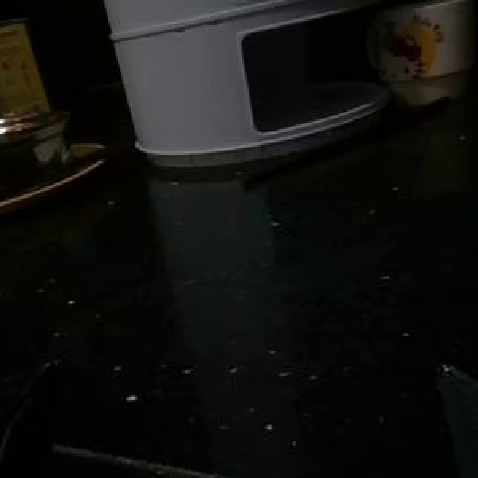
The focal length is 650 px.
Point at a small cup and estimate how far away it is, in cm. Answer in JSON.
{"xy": [418, 42], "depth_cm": 56.3}
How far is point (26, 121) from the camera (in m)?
0.642
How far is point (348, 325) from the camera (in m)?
0.247
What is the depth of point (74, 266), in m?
0.378
